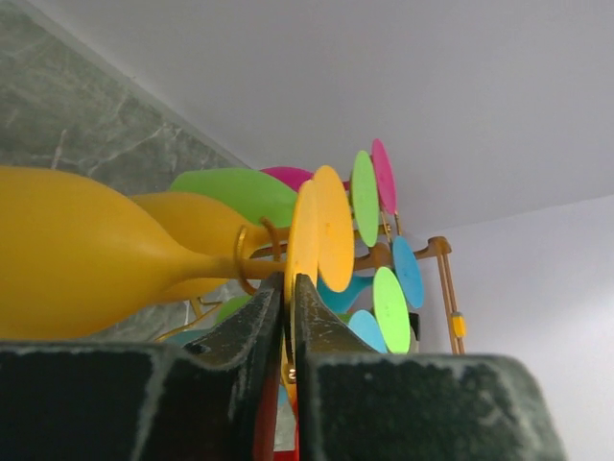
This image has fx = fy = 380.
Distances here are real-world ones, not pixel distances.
Q: Determine the distance from the spot at (326,178) to the spot at (577,442). Roughly is fine.
A: About 921 mm
Q: What distance separates the spot at (179,259) from the spot at (438,224)? Roughly is fine.
A: About 983 mm
Q: I need to know: is the spot at (577,442) over 2000 mm from the camera? (yes/no)
A: No
Q: Estimate how far the spot at (532,363) lies from the spot at (539,233) in the physical scene. Roughly is fine.
A: About 317 mm
Q: In this picture, how far from the camera is the spot at (179,259)? Roughly is fine.
A: About 160 mm
Q: Give me the depth of the spot at (549,60). Roughly is fine.
A: About 544 mm
Q: In this picture, how far from the camera is the spot at (539,233)? Roughly is fine.
A: About 941 mm
